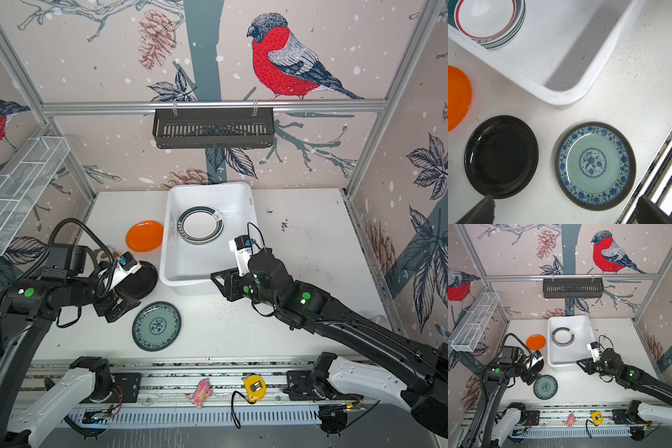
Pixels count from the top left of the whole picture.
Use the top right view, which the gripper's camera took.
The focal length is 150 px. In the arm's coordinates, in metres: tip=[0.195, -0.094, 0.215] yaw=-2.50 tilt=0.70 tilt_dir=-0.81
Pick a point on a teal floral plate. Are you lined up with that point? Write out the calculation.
Teal floral plate: pixel (595, 165)
Going straight down, the gripper lands at: (572, 169)
Gap right in the image: about 0.045 m
Gap up in the image: about 0.008 m
Image right, in the arm's axes = (cos(yaw), sin(yaw)) = (cos(-2.50), sin(-2.50)) = (-0.801, -0.598)
Image up, in the arm's axes = (-sin(yaw), cos(yaw)) = (0.598, -0.801)
Move = gap right * image right + gap up * image up = 0.045 * (-0.801, -0.598) + 0.008 * (0.598, -0.801) = (-0.031, -0.033) m
New position = tip + move = (0.195, -0.094) + (-0.031, -0.033) = (0.164, -0.127) m
Length of the move = sqrt((-0.031)^2 + (-0.033)^2) = 0.045 m
Lined up (within 0.02 m)? 0.045 >= 0.02, so no
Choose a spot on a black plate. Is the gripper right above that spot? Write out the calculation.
Black plate: pixel (500, 156)
Going straight down, the gripper lands at: (572, 169)
Gap right in the image: about -0.147 m
Gap up in the image: about 0.024 m
Image right, in the arm's axes = (cos(yaw), sin(yaw)) = (cos(-2.50), sin(-2.50)) = (-0.801, -0.598)
Image up, in the arm's axes = (-sin(yaw), cos(yaw)) = (0.598, -0.801)
Move = gap right * image right + gap up * image up = -0.147 * (-0.801, -0.598) + 0.024 * (0.598, -0.801) = (0.132, 0.069) m
New position = tip + move = (0.195, -0.094) + (0.132, 0.069) = (0.327, -0.025) m
Length of the move = sqrt(0.132^2 + 0.069^2) = 0.149 m
Lined up (within 0.02 m)? 0.149 >= 0.02, so no
